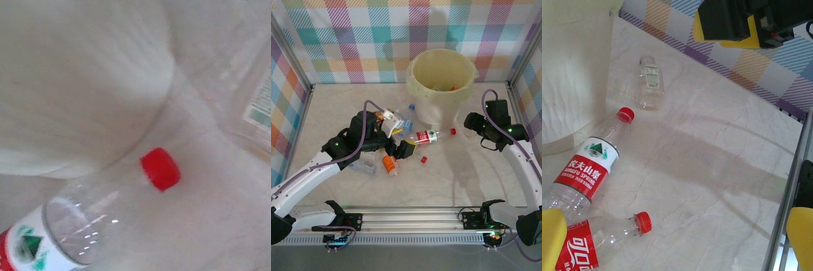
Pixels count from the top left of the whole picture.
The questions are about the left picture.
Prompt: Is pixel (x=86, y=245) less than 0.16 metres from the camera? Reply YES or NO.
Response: NO

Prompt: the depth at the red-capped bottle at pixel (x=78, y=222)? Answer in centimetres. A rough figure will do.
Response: 31 centimetres

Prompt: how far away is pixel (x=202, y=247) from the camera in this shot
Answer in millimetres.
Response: 306 millimetres

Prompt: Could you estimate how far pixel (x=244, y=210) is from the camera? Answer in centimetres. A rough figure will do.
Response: 30 centimetres

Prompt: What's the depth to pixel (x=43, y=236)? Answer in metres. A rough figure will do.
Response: 0.30 metres

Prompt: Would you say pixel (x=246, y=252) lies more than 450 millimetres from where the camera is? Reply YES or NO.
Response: NO

